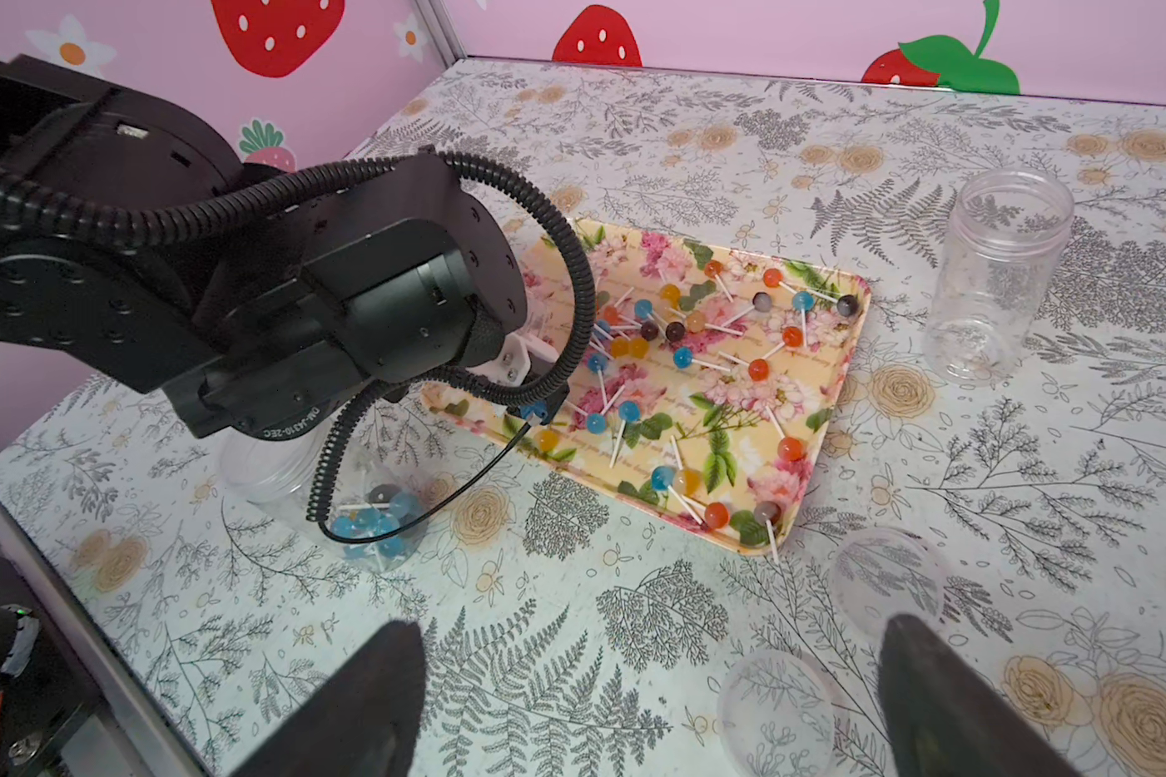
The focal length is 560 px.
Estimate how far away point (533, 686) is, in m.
0.308
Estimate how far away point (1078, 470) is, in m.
0.313
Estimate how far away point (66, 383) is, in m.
0.620
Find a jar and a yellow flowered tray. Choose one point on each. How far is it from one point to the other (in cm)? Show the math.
Jar: at (1009, 230), depth ≈ 29.6 cm
Yellow flowered tray: at (709, 413), depth ≈ 38.2 cm
Difference across the image ≈ 18.1 cm
Depth difference = 38.2 - 29.6 = 8.6 cm
Total distance = sqrt(difference across the image^2 + depth difference^2) = sqrt(18.1^2 + 8.6^2) = 20.0 cm
